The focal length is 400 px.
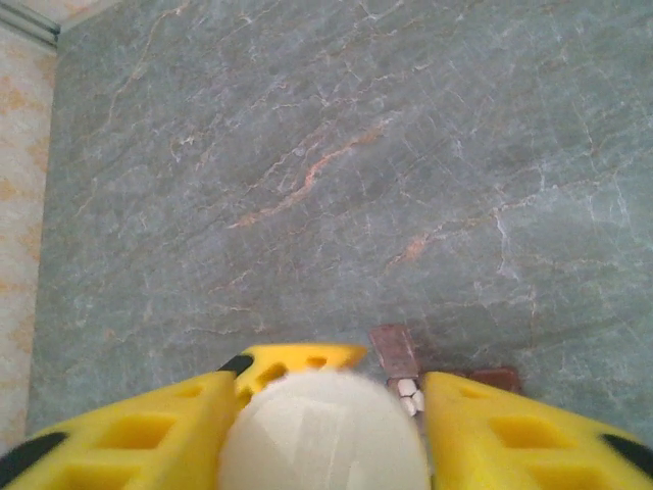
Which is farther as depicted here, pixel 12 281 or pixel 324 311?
pixel 12 281

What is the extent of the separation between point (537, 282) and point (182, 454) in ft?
0.82

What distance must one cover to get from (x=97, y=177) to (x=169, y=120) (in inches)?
5.59

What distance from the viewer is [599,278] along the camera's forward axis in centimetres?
24.1

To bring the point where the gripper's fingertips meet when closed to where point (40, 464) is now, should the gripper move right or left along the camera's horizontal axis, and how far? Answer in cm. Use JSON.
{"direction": "left", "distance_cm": 4.1}

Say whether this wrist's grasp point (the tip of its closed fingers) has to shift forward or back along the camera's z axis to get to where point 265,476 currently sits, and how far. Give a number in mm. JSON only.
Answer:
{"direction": "back", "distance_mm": 21}

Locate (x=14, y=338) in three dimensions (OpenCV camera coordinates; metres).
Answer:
(-0.469, 0.144, 0.587)

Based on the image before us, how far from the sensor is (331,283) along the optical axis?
329 millimetres

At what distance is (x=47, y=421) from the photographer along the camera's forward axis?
50.9 centimetres

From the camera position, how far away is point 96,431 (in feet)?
0.21

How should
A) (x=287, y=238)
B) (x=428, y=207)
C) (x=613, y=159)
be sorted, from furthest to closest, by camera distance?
(x=287, y=238)
(x=428, y=207)
(x=613, y=159)

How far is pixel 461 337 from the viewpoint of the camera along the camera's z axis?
27.6 centimetres

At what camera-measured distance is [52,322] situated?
52.5 cm

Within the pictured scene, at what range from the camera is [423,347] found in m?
0.29

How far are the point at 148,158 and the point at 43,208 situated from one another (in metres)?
0.23

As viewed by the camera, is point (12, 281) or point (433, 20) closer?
point (433, 20)

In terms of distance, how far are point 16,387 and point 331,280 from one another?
562 mm

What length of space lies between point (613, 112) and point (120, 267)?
490 mm

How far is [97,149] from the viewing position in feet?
1.69

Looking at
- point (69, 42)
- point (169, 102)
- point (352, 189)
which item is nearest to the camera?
point (352, 189)

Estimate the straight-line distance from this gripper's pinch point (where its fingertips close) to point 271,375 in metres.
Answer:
0.04

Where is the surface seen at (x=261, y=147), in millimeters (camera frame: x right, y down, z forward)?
(-66, -90, 379)

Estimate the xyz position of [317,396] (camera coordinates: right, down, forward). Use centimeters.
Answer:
(-0.3, 3.0, 7.8)

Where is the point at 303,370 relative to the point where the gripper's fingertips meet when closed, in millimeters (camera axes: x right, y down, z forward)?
(-9, 6, 33)

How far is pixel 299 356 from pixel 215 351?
28.1cm

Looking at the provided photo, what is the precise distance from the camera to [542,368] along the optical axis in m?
0.25
